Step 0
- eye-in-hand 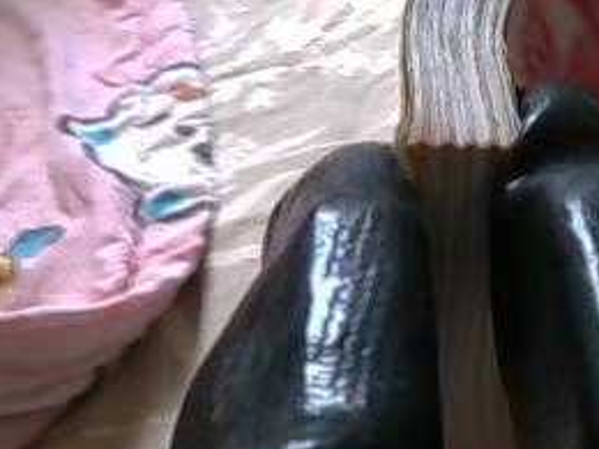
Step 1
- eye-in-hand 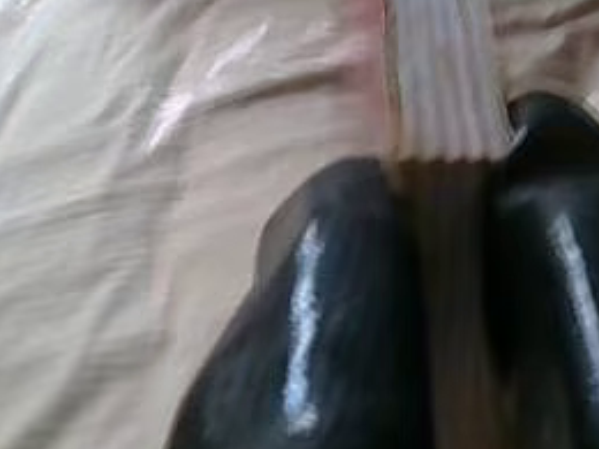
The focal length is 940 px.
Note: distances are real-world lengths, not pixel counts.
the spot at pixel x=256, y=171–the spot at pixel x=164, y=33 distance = 0.212 m.
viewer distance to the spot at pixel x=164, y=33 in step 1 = 0.804 m.
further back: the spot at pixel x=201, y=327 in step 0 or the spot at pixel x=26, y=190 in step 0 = The spot at pixel x=26, y=190 in step 0.
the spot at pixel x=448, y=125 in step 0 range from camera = 0.078 m.
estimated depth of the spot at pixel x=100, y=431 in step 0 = 0.574 m.
